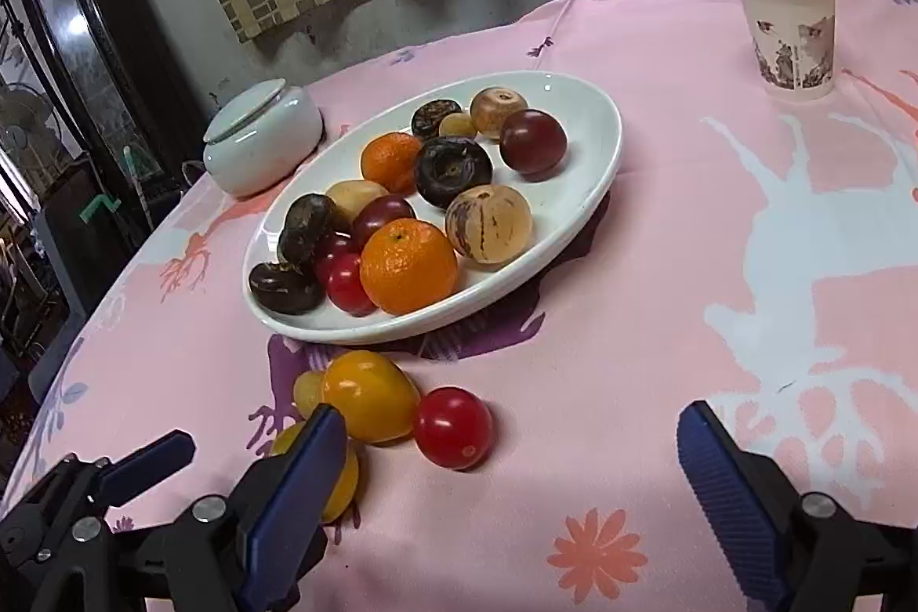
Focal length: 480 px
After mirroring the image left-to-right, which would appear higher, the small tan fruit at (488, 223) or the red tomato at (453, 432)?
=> the small tan fruit
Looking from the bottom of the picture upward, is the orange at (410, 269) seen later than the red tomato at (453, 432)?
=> yes
